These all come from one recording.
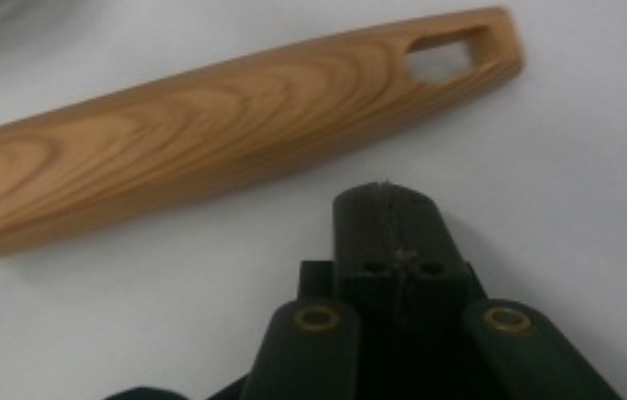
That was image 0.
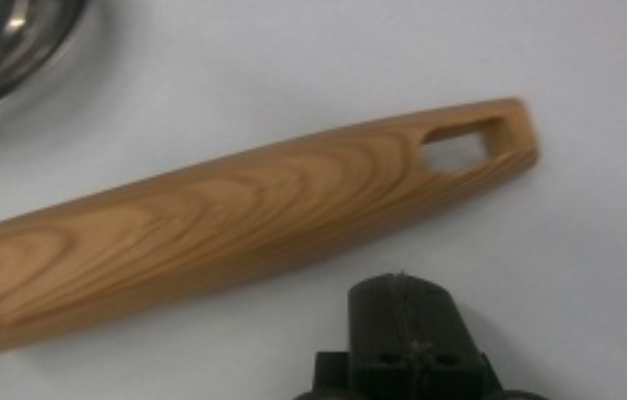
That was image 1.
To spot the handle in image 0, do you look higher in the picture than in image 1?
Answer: Yes
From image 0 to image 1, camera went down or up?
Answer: Up
